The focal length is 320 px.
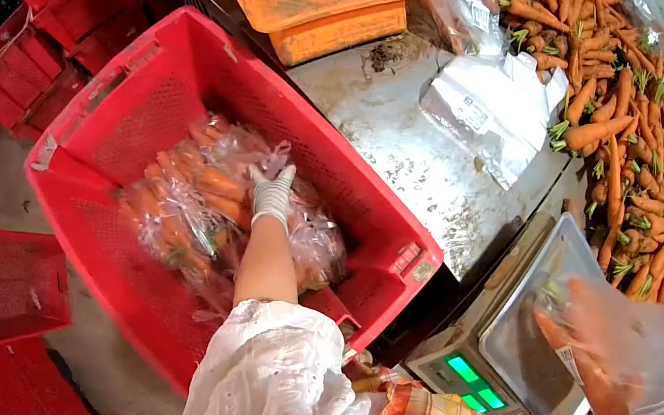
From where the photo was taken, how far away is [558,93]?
0.500 metres

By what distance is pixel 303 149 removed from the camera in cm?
54.7

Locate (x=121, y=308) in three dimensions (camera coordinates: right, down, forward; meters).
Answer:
(-0.313, 0.146, 0.379)

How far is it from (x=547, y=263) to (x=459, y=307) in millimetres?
159

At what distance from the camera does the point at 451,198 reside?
18.81 inches

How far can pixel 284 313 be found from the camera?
0.269m

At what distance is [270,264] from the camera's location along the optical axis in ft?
1.228

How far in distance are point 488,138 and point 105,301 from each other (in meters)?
0.646

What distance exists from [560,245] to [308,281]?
1.552 ft

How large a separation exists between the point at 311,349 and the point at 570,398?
1.554 feet

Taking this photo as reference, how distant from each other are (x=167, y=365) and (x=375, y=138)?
1.498 ft

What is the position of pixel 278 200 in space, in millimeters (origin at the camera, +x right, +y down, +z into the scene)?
(-85, -12, 504)

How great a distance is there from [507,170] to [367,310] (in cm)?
33.6

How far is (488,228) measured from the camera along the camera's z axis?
0.480 metres

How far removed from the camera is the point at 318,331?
0.984 ft

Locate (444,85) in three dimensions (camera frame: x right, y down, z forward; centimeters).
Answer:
(18.1, -19.8, 46.6)

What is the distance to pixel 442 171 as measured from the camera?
48.2cm

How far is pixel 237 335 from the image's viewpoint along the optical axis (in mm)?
245
